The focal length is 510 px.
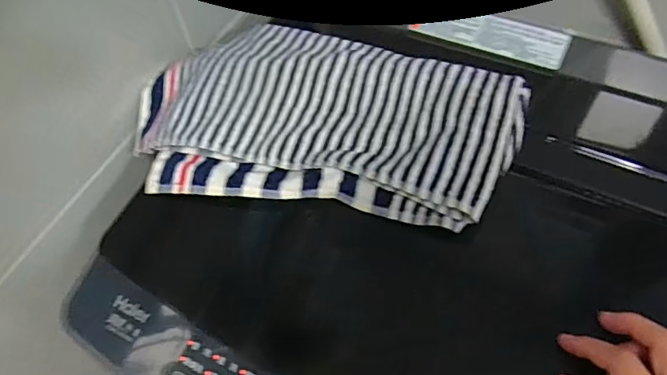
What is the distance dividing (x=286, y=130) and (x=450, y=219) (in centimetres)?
16.1

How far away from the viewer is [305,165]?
419mm

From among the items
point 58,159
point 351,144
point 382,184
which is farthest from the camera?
point 58,159

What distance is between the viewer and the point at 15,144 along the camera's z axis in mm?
454

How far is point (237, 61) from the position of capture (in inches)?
18.88

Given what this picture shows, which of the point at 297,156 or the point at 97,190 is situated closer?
the point at 297,156

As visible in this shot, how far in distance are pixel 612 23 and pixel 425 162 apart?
0.31 metres

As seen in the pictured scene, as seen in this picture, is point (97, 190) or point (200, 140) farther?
point (97, 190)

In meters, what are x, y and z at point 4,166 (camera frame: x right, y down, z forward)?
(-0.291, -0.018, 0.452)

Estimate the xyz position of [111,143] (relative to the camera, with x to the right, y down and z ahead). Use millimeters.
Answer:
(-235, -47, 541)

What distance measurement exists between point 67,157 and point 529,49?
466mm

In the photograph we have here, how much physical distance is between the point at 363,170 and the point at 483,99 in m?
0.12

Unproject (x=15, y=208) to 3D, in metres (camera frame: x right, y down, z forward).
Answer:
(-0.291, 0.019, 0.468)

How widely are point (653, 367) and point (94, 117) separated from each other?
0.52 m

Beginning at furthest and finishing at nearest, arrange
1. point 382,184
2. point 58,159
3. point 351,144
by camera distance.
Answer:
point 58,159, point 351,144, point 382,184

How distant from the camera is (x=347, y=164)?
0.41 meters

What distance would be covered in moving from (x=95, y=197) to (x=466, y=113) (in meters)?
0.38

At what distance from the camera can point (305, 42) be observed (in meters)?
0.49

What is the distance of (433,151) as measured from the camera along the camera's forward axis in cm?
40.8

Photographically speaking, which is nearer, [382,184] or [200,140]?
[382,184]

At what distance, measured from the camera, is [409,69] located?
1.484 feet

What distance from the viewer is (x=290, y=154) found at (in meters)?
0.43

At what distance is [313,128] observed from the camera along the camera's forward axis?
1.452ft
